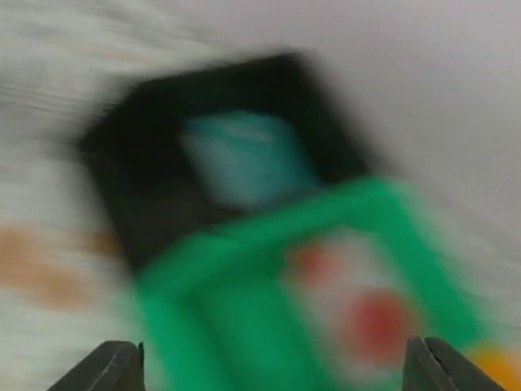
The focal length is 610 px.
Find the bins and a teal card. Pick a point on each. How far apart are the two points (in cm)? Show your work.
Bins: at (271, 377), depth ≈ 37.9 cm
Teal card: at (244, 157), depth ≈ 44.8 cm
Gap in the image plane ≈ 13.7 cm
Depth gap = 44.8 - 37.9 = 6.9 cm
Total distance = √(gap in the image plane² + depth gap²) = √(13.7² + 6.9²) = 15.3 cm
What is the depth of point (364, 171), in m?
0.403
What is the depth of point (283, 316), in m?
0.405
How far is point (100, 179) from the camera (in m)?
0.387
